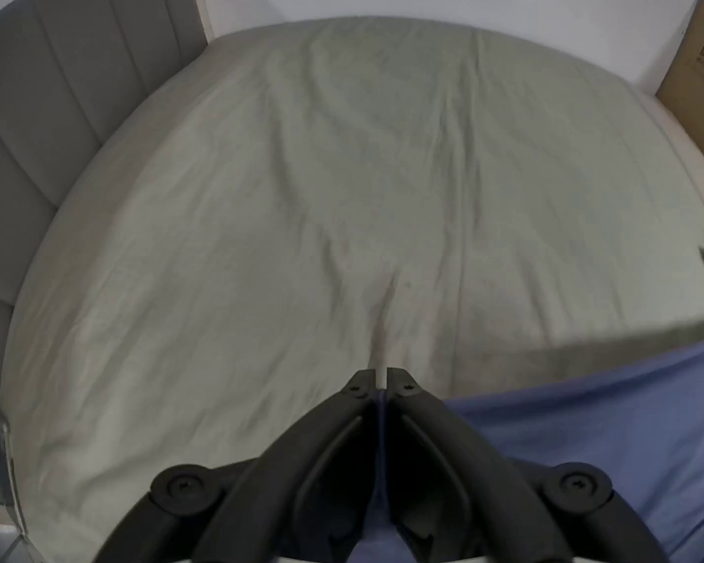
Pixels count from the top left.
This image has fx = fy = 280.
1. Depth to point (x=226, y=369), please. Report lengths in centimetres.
It's 17.3 centimetres away.
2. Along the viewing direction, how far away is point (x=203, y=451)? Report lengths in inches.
About 5.9 inches.
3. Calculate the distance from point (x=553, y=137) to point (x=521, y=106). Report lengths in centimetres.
Approximately 6.9 centimetres.
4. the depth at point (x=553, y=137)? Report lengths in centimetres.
Roughly 25.7 centimetres.
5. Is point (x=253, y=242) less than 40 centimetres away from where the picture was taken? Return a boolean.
true
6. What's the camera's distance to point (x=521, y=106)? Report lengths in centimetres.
It's roughly 28.5 centimetres from the lens.
